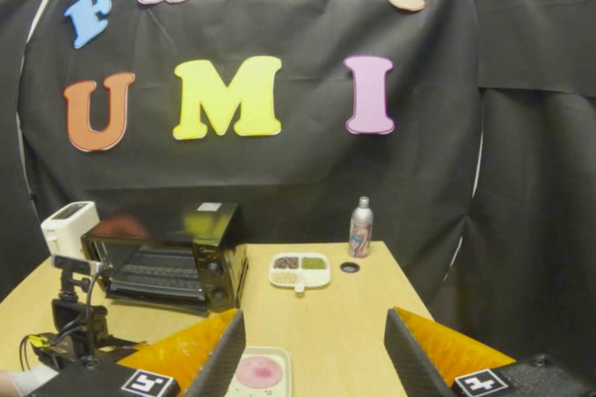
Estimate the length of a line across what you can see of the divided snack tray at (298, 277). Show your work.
Physical size ~ 15.8 cm
Edge pixels: (269, 273), (330, 273)
Apparent size = 330 - 269 = 61 px
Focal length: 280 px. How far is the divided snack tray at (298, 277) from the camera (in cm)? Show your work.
Distance = focal length * physical size / apparent size = 280 * 15.8 / 61 = 72.5 cm
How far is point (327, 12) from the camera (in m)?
0.750
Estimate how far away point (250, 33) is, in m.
0.755
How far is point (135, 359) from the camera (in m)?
0.080
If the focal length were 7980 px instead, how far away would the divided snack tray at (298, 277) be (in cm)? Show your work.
Distance = focal length * physical size / apparent size = 7980 * 15.8 / 61 = 2067.0 cm
